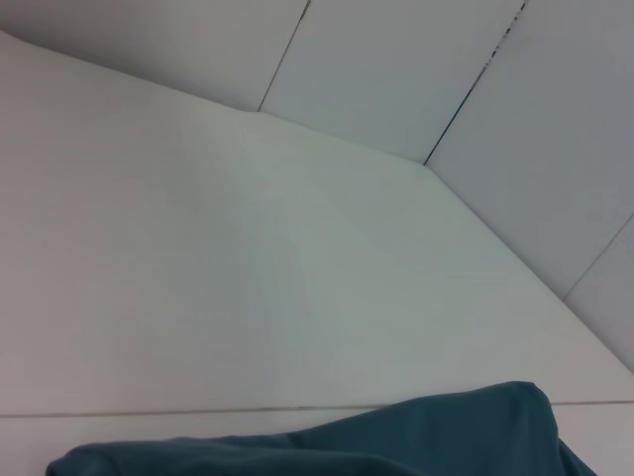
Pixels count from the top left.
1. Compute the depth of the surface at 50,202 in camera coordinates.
51.3 centimetres
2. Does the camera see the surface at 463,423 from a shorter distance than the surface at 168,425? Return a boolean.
false
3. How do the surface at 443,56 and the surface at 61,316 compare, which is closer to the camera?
the surface at 61,316
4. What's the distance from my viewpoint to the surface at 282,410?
44.3 centimetres
